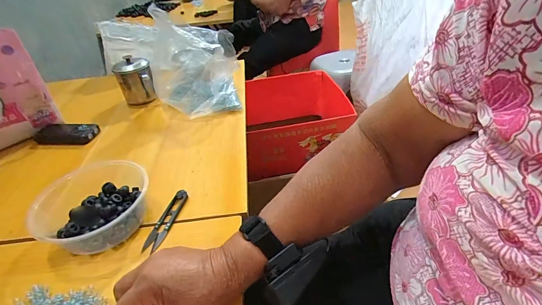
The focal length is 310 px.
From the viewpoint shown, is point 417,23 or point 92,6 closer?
point 417,23

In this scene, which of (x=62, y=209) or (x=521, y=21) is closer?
(x=521, y=21)

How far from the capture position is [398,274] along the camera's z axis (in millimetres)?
300

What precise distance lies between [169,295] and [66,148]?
460mm

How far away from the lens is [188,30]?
2.071ft

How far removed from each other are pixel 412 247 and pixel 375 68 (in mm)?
849

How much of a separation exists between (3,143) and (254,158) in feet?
1.82

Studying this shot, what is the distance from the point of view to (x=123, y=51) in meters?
0.82

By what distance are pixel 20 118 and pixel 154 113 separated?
0.797 feet

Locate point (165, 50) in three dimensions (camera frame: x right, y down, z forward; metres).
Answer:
(-0.290, -0.280, 0.845)

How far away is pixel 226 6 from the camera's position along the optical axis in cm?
143.6

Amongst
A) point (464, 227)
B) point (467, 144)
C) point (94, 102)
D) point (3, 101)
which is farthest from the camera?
point (94, 102)

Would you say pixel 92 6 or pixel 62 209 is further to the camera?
pixel 92 6

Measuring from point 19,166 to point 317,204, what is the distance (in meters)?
0.53

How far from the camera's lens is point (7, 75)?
561 mm

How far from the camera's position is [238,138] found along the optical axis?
22.92 inches

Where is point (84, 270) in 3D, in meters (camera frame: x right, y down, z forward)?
(-0.227, 0.144, 0.374)

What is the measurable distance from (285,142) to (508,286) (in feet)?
2.37

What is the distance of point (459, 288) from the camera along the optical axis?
19.3 centimetres

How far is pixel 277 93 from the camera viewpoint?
114.6 centimetres

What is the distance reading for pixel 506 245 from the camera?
0.548 feet

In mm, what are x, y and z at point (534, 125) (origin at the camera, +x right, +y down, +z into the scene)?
(135, -14, 157)

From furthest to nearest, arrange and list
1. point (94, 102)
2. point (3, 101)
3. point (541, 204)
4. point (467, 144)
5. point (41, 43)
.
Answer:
point (41, 43) > point (94, 102) > point (3, 101) > point (467, 144) > point (541, 204)
